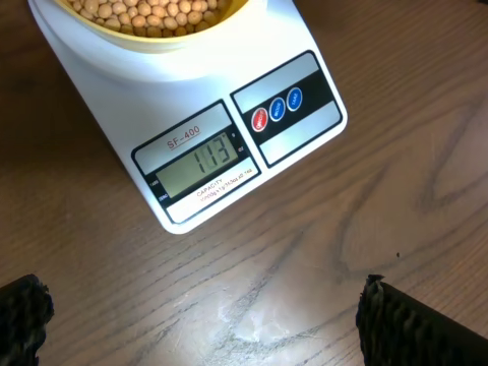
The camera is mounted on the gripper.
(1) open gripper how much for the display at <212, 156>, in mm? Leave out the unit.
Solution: 18
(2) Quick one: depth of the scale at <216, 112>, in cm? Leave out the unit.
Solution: 21.0
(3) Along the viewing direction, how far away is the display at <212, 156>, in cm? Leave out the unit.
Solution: 21.2
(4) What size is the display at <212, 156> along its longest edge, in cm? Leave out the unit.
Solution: 5.1
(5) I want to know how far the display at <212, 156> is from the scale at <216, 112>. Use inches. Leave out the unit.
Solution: 1.1
